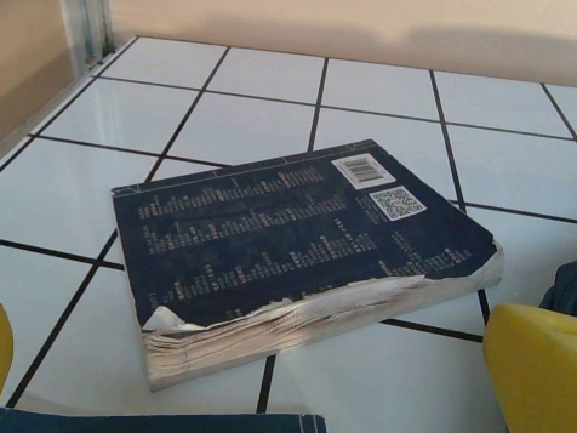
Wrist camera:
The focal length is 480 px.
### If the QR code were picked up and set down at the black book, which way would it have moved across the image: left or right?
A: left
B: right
A

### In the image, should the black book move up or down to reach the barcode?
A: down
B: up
B

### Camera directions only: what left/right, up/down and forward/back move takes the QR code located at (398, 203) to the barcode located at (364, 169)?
Left by 1.3 cm / up by 1.9 cm / forward by 2.9 cm.

